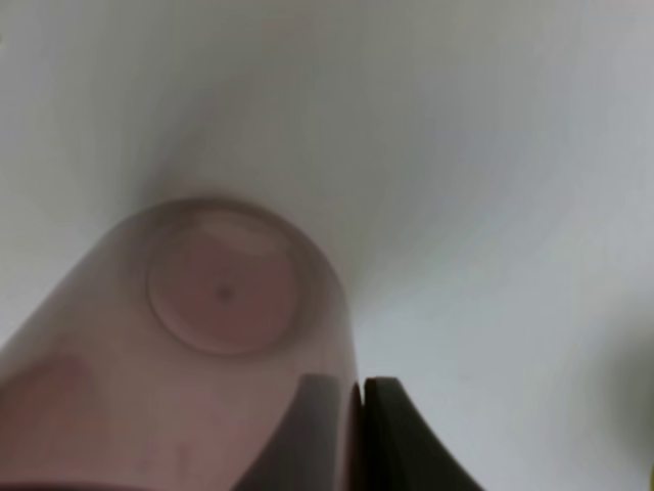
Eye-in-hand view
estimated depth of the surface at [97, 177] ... 0.155 m
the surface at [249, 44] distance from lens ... 0.136 m
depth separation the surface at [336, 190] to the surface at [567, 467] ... 0.032 m
